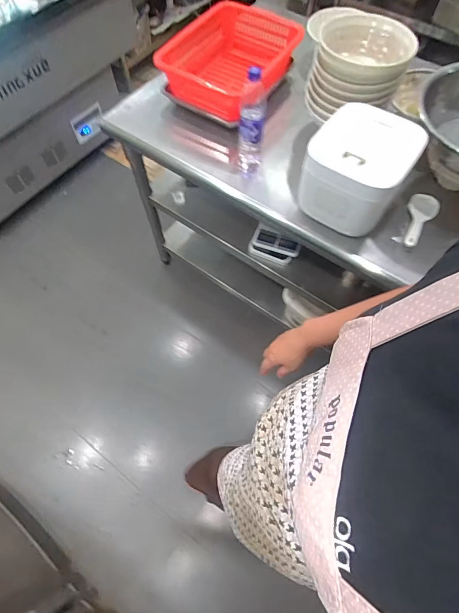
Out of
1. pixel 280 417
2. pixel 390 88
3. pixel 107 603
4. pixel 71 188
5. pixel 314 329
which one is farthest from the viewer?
pixel 71 188

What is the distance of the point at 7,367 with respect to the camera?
1.70 m

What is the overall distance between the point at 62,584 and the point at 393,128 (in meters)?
1.56

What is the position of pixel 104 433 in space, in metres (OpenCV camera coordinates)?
(-0.524, 0.534, 1.468)

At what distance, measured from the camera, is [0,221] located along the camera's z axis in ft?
6.10

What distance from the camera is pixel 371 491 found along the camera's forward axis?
0.23 m

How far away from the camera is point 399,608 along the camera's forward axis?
192mm

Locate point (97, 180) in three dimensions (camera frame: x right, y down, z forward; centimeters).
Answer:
(-78.1, -74.5, 206.9)

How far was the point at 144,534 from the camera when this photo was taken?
1.29 meters

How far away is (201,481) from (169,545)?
0.30 m

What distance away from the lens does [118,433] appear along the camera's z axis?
4.851 ft

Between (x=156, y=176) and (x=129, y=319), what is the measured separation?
0.70 metres

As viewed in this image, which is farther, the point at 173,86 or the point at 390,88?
the point at 173,86

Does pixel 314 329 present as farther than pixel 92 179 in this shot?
No

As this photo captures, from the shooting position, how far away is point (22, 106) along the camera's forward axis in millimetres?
1541

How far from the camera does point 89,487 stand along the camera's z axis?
1.36 metres

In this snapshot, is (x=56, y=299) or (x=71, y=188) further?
(x=71, y=188)

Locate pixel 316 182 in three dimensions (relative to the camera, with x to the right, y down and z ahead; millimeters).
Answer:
(187, -265, 750)

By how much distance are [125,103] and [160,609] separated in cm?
164.4

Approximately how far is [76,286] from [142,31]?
153.8 cm

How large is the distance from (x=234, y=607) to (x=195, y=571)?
0.554 feet

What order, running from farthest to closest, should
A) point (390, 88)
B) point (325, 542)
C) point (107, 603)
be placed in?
1. point (107, 603)
2. point (390, 88)
3. point (325, 542)

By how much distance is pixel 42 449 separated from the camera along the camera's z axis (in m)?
1.39
